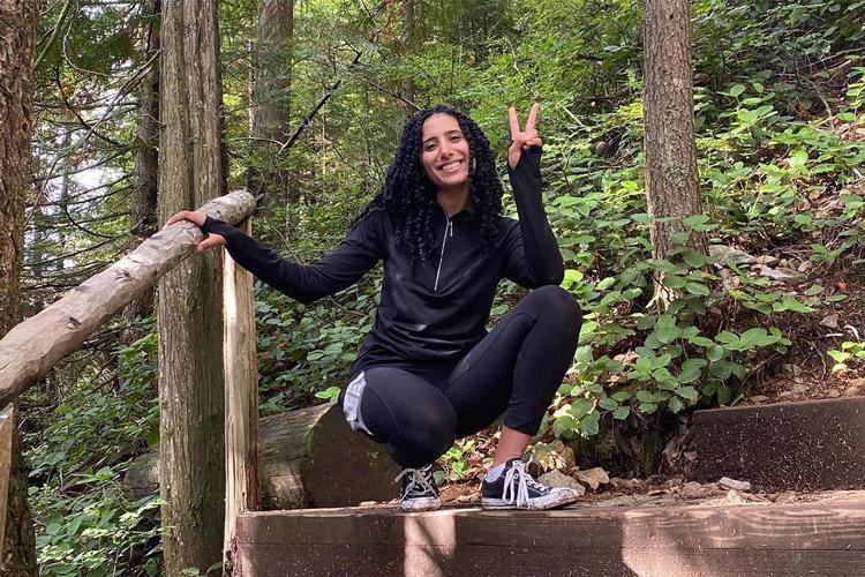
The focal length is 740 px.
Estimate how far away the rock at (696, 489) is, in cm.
292.7
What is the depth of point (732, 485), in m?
3.11
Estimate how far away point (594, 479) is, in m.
3.54
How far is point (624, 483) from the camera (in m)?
3.52
